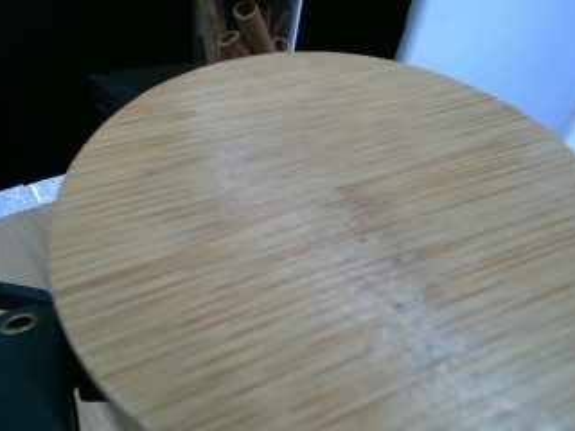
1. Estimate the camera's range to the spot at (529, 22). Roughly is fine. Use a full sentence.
From where the picture was taken, the spot at (529, 22) is about 1.4 meters away.
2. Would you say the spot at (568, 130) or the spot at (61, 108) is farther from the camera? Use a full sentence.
For the spot at (568, 130) versus the spot at (61, 108), the deeper object is the spot at (568, 130).
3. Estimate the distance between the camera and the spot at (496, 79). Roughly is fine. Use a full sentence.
The distance from the camera to the spot at (496, 79) is 1.6 meters.
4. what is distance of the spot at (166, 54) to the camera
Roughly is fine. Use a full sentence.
Relative to the camera, the spot at (166, 54) sits at a depth of 1.3 meters.
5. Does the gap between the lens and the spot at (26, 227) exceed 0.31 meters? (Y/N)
Y
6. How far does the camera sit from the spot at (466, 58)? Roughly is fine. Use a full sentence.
The z-distance from the camera to the spot at (466, 58) is 1.6 meters.
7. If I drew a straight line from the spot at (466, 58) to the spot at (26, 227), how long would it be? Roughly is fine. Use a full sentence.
distance from the spot at (466, 58) to the spot at (26, 227) is roughly 1.7 meters
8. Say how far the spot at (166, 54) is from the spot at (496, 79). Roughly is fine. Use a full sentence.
The distance separating the spot at (166, 54) and the spot at (496, 79) is roughly 1.2 meters.
